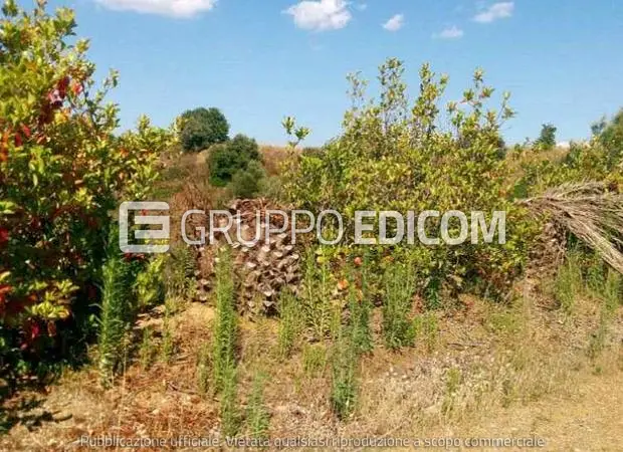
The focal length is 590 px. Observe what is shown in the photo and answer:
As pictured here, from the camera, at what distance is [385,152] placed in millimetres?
7242

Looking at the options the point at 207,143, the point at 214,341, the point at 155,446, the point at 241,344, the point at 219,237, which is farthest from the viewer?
the point at 207,143

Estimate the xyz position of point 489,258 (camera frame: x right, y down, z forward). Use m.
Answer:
(1.89, 0.35, 6.30)

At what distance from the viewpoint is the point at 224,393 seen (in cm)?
341

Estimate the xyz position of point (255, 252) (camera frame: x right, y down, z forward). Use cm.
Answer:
(-50, 24, 531)

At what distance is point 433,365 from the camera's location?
4566 millimetres

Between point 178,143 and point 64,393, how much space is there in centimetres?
227

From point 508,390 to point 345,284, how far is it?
1675 mm

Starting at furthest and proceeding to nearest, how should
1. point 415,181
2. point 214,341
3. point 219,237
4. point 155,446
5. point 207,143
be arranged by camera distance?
point 207,143, point 415,181, point 219,237, point 214,341, point 155,446

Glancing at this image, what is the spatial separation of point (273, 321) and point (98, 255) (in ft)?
5.52

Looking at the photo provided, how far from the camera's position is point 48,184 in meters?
3.62

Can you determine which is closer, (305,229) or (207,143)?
(305,229)

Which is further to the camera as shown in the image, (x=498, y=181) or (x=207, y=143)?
(x=207, y=143)

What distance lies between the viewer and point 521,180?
25.1 feet

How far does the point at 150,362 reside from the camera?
4.12 meters

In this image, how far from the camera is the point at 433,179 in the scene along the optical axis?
20.6 feet

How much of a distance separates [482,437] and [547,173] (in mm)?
5033

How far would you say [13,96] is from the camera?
3.35m

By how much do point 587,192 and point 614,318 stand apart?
1.85 metres

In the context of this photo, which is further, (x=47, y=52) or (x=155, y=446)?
(x=47, y=52)

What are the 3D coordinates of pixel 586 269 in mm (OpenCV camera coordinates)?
(3444, 548, 7445)

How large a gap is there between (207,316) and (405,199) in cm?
248

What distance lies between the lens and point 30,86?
3350mm
